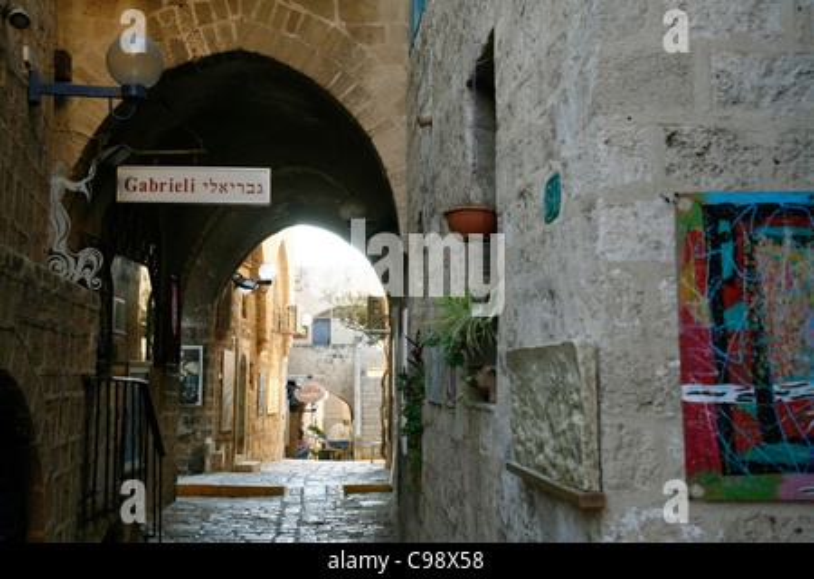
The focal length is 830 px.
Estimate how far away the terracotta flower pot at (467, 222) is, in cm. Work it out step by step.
Opposite edges: (443, 215), (496, 217)
Real size ≈ 23.5 cm
Size in the image = sqrt((496 - 443)^2 + (217 - 215)^2) = 53 px
Depth = focal length * real size / size in the image = 830 * 23.5 / 53 = 368.0 cm
